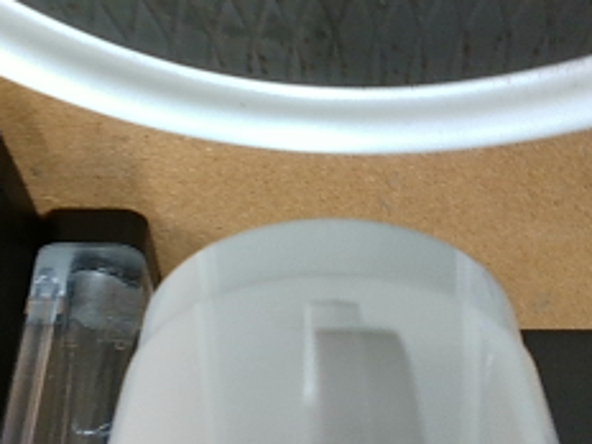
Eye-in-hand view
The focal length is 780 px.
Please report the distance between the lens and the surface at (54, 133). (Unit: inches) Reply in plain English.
Along the camera's viewing axis, the surface at (54, 133) is 19.5 inches out.
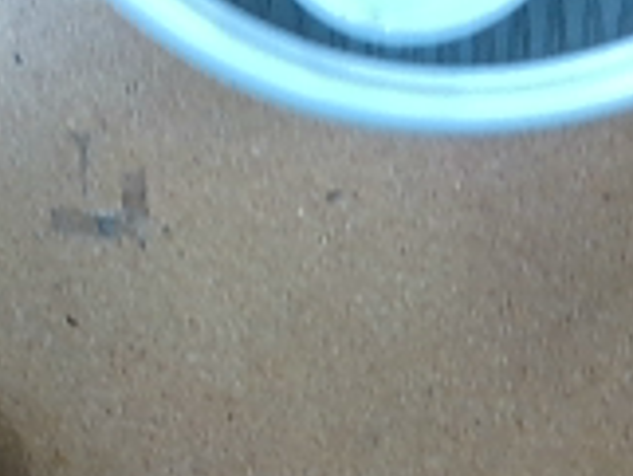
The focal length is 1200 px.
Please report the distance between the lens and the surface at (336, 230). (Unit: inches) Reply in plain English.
Along the camera's viewing axis, the surface at (336, 230) is 21.4 inches out.
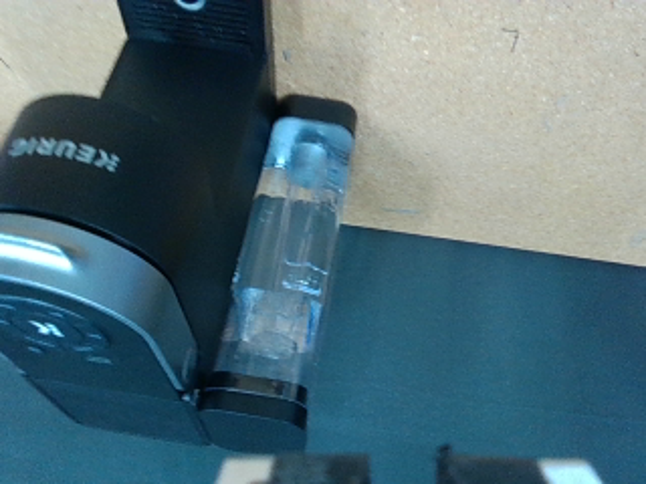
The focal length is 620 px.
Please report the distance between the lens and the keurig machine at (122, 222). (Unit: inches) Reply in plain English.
Along the camera's viewing axis, the keurig machine at (122, 222) is 12.4 inches out.
